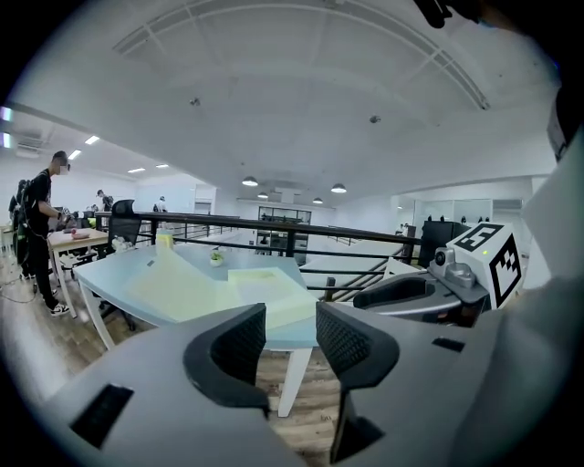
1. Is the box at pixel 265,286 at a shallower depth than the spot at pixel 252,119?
yep
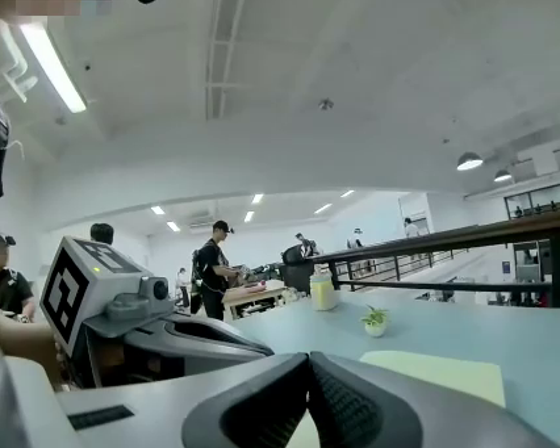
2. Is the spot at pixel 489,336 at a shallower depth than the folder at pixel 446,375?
nope
